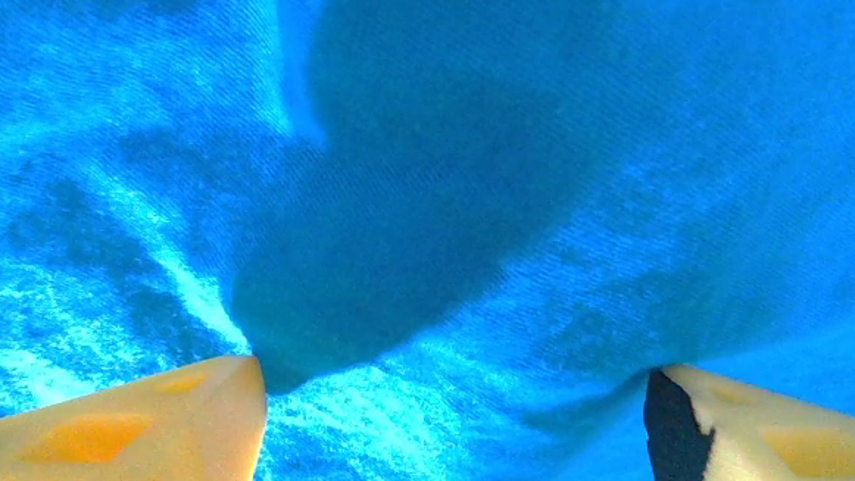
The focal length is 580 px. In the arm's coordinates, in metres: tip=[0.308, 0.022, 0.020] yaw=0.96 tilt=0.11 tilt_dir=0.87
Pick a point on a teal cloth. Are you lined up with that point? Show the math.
Teal cloth: pixel (453, 93)
Spot straight below the gripper: (451, 379)
Error right in the image ≈ 0.002 m
Error up in the image ≈ 0.049 m
Image right, in the arm's axes = (cos(yaw), sin(yaw)) = (cos(0.96), sin(0.96)) = (0.574, 0.819)
Image up, in the arm's axes = (-sin(yaw), cos(yaw)) = (-0.819, 0.574)
Move = error right × image right + error up × image up = 0.002 × (0.574, 0.819) + 0.049 × (-0.819, 0.574) = (-0.039, 0.030) m
New position = tip + move = (0.308, 0.022) + (-0.039, 0.030) = (0.269, 0.052) m
Length of the move = √((-0.039)² + 0.030²) = 0.049 m
Lined up (within 0.02 m)? 0.049 ≥ 0.02, so no
